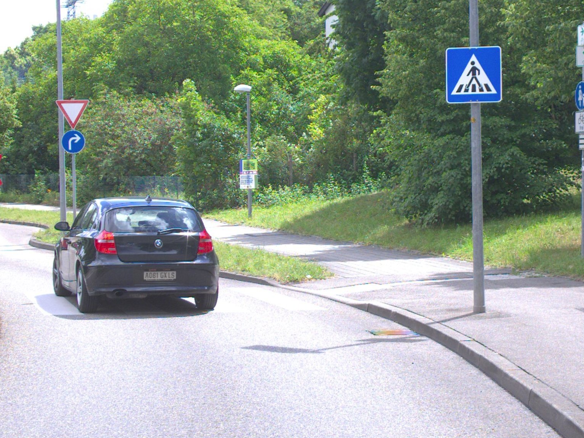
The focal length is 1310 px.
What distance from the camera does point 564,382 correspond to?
962cm

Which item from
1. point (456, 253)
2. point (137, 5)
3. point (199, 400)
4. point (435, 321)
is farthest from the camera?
point (137, 5)

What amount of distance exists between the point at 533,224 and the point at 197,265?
10927mm

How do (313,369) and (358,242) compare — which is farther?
(358,242)

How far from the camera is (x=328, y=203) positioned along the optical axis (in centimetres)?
3631

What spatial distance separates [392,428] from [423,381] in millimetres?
2230

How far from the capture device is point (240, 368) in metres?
11.3

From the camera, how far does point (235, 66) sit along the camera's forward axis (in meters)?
59.4

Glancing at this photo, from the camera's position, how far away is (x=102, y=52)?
60322mm

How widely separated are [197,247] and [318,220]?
743 inches

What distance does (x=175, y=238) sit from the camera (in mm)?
15335

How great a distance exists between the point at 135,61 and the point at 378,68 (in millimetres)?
28674

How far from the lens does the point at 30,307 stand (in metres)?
17.0

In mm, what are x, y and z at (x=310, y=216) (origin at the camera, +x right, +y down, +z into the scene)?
(493, -79, 35221)

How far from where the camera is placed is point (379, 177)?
43.7 meters

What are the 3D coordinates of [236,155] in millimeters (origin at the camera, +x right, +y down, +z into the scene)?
(-1840, -2087, 43772)

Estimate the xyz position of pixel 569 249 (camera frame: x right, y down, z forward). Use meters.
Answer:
(4.42, 0.49, 20.92)

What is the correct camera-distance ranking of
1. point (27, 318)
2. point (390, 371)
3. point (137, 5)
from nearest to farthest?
point (390, 371), point (27, 318), point (137, 5)

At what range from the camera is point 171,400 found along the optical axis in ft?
31.3

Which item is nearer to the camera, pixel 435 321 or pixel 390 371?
pixel 390 371

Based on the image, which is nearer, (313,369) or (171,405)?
(171,405)

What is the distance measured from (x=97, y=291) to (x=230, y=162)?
28.8 m

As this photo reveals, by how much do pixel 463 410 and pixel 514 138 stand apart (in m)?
17.7
